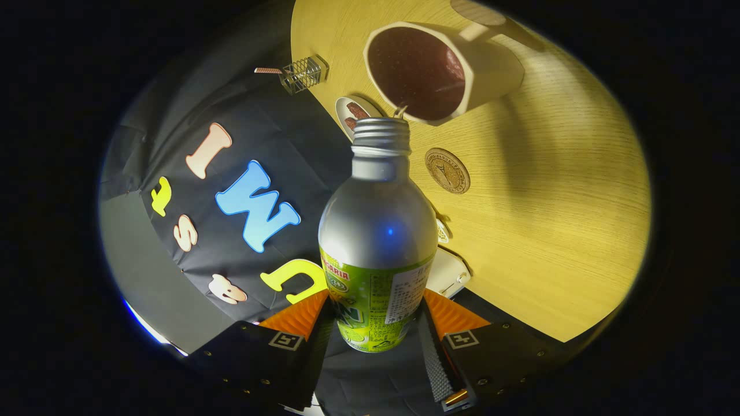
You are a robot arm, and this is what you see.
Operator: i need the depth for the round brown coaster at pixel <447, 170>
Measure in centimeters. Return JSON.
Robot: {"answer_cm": 31.9}
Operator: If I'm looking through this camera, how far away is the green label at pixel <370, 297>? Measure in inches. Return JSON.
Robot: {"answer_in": 3.5}
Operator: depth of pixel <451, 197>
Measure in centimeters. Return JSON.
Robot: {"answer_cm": 37.7}
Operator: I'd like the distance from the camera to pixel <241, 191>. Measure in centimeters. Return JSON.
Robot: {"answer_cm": 68.3}
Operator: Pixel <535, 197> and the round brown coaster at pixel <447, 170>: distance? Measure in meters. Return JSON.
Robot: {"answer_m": 0.170}
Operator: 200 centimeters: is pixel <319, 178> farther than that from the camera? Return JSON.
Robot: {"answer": false}
